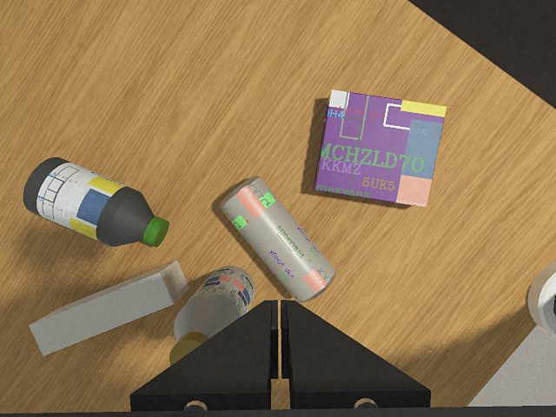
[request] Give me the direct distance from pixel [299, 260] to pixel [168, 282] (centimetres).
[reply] 13.7 cm
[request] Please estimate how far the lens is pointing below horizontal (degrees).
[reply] 84 degrees
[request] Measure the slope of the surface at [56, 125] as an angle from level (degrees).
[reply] 0 degrees
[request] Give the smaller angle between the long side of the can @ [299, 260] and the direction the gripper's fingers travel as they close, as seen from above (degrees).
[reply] 52 degrees
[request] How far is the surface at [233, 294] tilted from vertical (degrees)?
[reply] 0 degrees
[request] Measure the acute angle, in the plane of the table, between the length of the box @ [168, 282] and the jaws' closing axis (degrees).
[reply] 22 degrees
